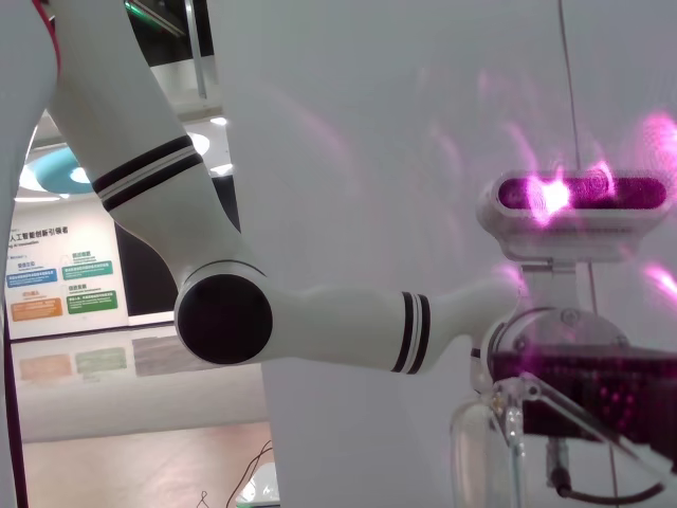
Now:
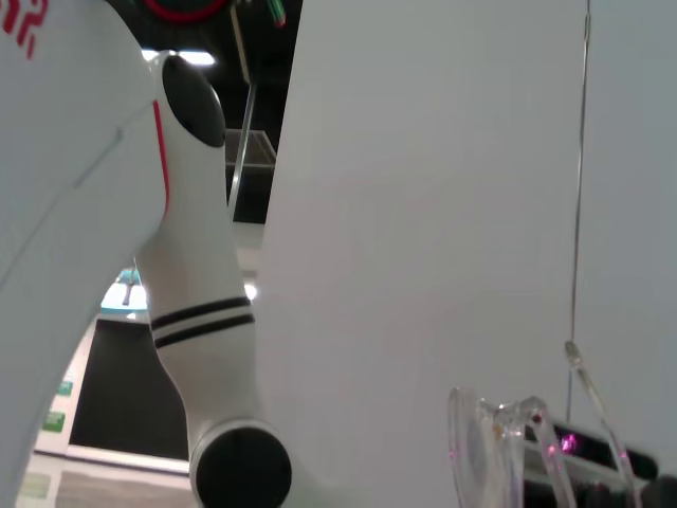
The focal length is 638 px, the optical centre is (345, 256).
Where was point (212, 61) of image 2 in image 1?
out of view
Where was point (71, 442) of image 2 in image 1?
[130, 314]
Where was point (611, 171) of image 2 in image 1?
out of view
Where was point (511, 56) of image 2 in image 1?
out of view
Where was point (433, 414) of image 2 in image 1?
[435, 199]
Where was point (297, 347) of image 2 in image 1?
[283, 172]
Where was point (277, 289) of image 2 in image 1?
[243, 118]
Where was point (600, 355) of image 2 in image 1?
[596, 87]
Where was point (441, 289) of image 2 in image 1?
[414, 66]
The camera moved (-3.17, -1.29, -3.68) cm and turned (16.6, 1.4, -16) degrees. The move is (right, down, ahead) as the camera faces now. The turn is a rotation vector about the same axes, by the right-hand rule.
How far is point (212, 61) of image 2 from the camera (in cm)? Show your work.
Match in image 1: out of view, so can't triangulate
Depth ~ 329.7 cm
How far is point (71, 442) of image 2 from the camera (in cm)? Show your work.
Match in image 1: (130, 314)
Lens distortion: small
With the camera's turn undone = (130, 314) rotated by (-16.6, -1.4, 16) degrees = (65, 439)
Parallax in x = 65 - 71 = -6 px, too small to triangulate
Depth ~ 390.0 cm
